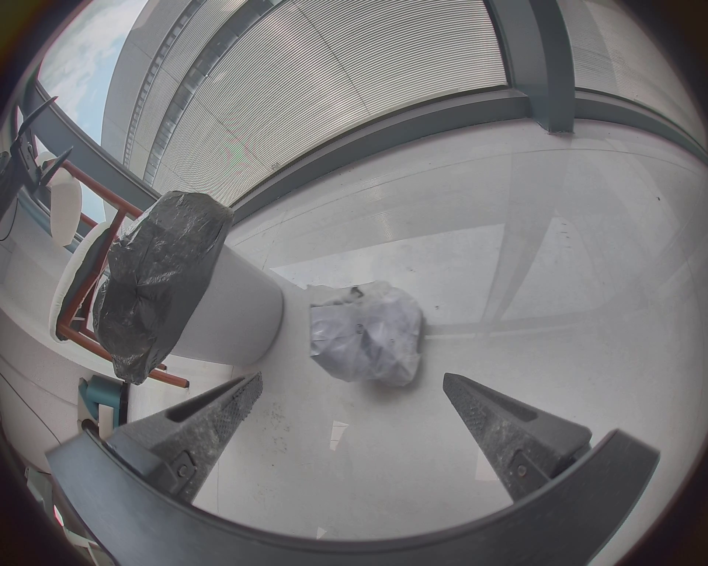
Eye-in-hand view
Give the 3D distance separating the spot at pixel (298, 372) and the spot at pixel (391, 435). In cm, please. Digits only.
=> 14.7
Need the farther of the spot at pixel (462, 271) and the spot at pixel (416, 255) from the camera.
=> spot at pixel (416, 255)
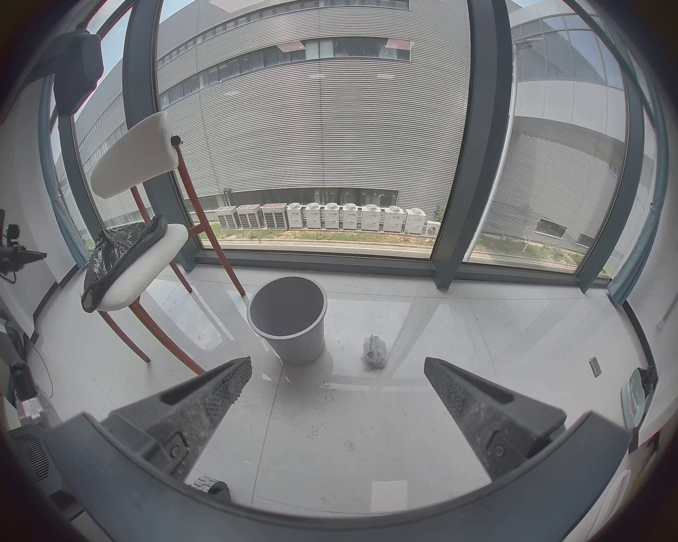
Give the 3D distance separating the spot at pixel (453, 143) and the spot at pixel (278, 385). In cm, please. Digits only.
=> 91.1
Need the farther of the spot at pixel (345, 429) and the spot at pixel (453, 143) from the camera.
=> spot at pixel (453, 143)
